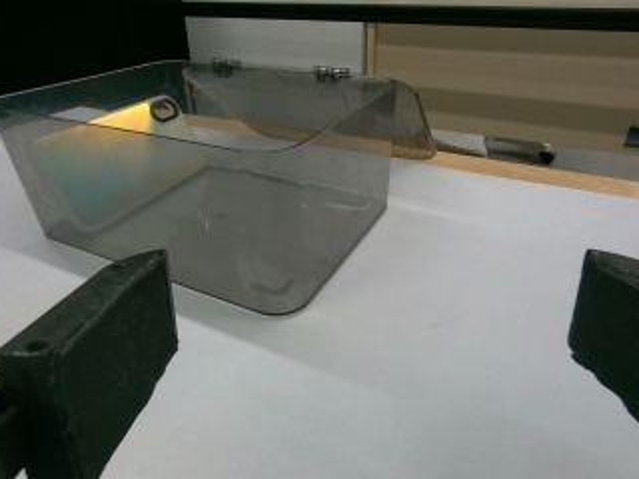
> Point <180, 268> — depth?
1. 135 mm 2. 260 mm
2
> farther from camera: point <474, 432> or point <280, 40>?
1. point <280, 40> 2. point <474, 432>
1
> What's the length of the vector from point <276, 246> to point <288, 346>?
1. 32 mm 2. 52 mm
2
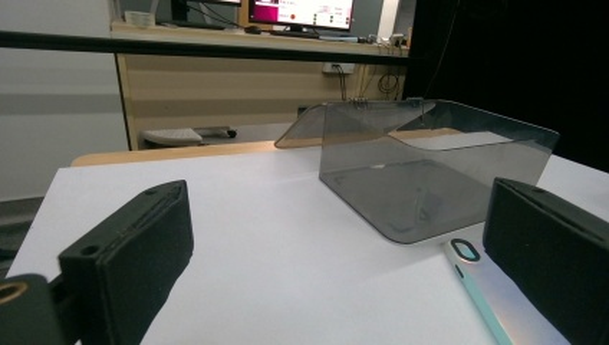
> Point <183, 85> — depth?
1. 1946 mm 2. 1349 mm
2
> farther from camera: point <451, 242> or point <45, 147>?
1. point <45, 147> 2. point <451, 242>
1
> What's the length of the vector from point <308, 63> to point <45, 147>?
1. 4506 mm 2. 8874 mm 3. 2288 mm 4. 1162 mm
4
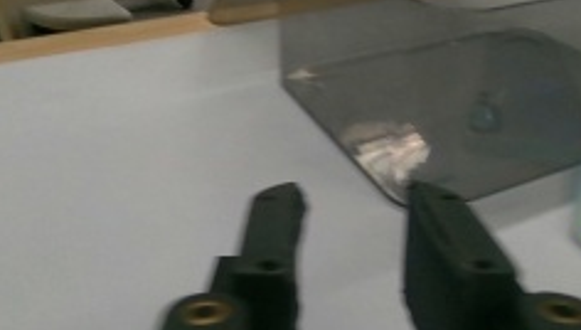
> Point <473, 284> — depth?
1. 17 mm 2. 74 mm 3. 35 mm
2
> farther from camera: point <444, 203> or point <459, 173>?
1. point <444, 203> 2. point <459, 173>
2
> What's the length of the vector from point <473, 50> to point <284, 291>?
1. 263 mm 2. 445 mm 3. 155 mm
3
